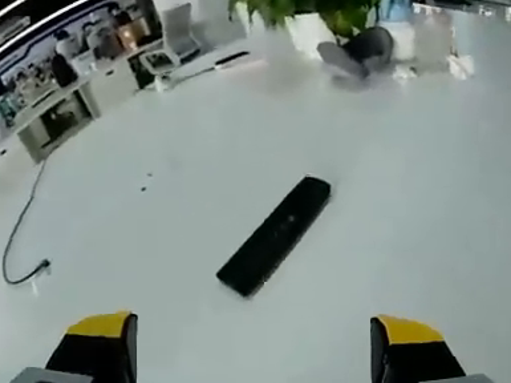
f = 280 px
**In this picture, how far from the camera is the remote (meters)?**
0.271 metres

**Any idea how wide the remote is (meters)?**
0.041 metres

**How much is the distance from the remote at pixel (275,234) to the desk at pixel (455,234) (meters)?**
0.180 metres

